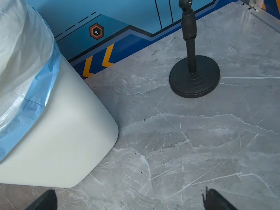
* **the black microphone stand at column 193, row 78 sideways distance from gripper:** 0.151 m right.
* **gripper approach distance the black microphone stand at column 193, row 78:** 0.282 m.
